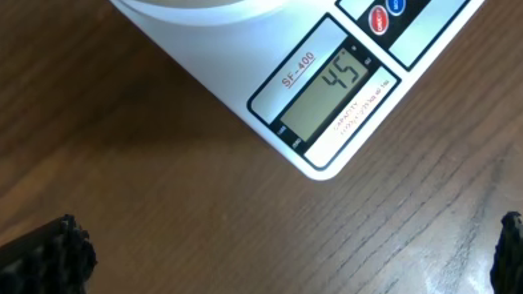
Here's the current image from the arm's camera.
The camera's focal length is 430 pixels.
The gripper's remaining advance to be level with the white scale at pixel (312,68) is 149 mm.
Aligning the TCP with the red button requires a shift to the right.
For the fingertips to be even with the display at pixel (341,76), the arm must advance 148 mm.
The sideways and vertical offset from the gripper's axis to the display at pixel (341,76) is 25 mm right and 23 mm down.
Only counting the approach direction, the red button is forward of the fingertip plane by 165 mm.
